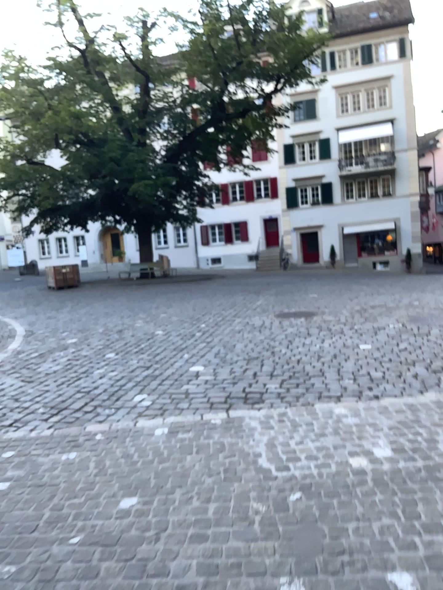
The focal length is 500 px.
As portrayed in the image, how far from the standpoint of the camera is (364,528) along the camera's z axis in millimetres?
2295

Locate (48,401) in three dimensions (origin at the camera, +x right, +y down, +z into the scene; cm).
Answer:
(-162, 106, 466)

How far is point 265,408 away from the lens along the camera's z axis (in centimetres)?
411

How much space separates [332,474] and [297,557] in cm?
79

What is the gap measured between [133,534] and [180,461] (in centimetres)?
81

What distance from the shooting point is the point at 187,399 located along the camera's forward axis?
4.47 metres

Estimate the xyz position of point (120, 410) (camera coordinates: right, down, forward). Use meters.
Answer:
(-0.87, 1.06, 4.29)

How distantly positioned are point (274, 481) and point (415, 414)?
1434mm

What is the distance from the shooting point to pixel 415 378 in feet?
13.8

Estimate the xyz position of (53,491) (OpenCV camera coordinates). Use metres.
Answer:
(-0.96, 1.16, 2.83)

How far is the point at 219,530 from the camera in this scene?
7.67ft

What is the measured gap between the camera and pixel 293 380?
4629mm

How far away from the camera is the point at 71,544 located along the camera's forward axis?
230 cm

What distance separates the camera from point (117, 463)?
10.4 feet

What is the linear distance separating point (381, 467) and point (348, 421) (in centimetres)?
78

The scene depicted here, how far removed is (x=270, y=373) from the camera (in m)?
4.89
